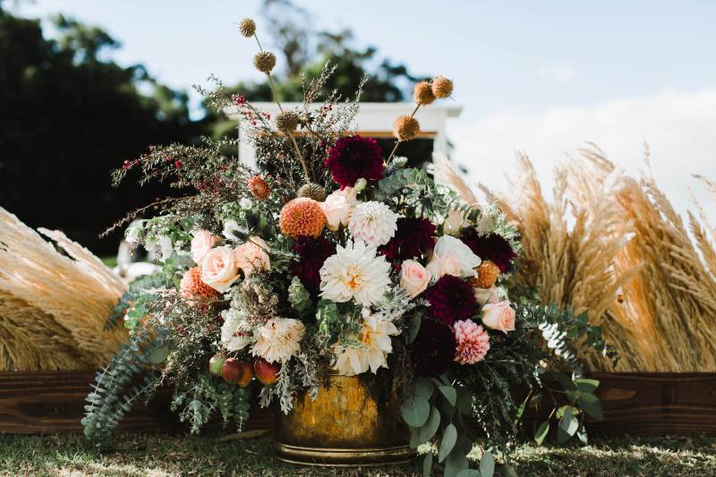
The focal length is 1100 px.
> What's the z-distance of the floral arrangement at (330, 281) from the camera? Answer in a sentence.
The floral arrangement at (330, 281) sits about 201 cm away.
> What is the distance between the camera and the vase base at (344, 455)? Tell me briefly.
212 cm.
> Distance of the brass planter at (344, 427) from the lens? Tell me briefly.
212 cm from the camera.
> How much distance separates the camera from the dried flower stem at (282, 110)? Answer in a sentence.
It's roughly 219 cm from the lens.
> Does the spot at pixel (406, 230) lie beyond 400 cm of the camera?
No
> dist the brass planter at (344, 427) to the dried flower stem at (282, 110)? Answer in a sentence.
It's about 64 cm.
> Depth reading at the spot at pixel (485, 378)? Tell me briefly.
Approximately 214 cm.
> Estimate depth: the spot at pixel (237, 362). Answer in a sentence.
Its depth is about 213 cm.
